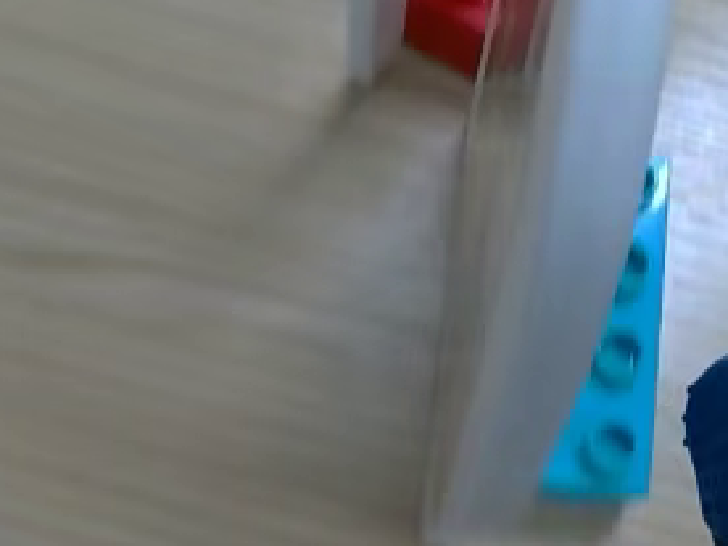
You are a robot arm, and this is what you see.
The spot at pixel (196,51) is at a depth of 9.2 inches.
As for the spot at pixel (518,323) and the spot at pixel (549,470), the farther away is the spot at pixel (549,470).
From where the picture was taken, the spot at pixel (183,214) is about 8.7 inches away.
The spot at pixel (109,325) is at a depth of 8.4 inches.
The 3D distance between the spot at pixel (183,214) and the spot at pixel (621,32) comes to 6.1 inches.
